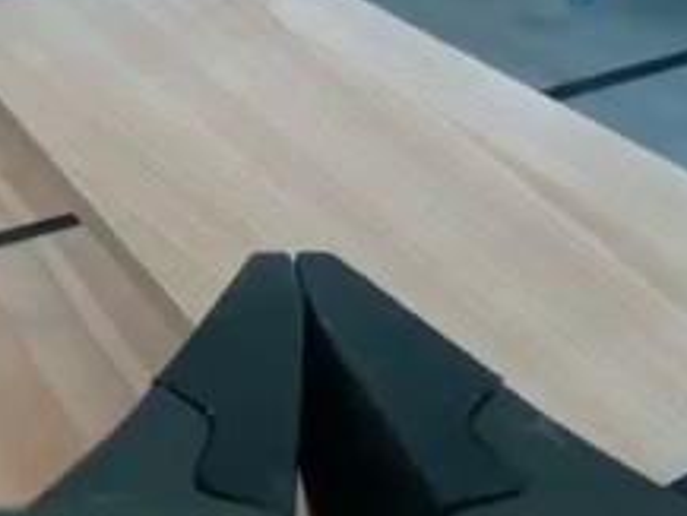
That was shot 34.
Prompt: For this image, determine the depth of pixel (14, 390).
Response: Roughly 0.466 meters.

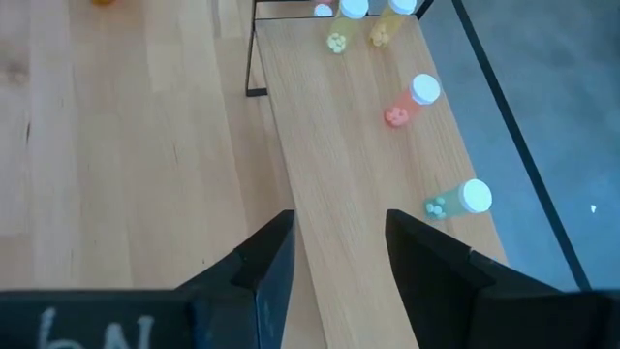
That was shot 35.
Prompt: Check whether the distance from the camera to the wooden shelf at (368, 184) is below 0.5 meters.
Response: Yes.

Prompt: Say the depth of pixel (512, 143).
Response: Roughly 1.582 meters.

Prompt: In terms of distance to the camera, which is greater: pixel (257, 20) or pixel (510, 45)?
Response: Pixel (510, 45).

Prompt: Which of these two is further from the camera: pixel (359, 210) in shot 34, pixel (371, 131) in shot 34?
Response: Pixel (371, 131) in shot 34.

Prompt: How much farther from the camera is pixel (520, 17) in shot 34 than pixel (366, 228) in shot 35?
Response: 3.056 meters.

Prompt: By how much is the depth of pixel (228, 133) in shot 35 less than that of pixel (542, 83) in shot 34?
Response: 2.465 meters.

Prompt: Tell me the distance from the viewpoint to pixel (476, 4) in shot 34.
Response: Roughly 3.398 meters.

